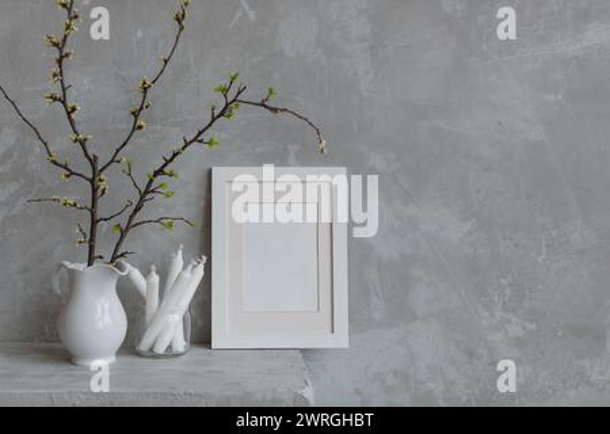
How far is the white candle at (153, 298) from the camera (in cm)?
131.2
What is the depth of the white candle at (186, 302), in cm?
129.5
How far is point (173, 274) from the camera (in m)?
1.34
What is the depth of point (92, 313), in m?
1.21
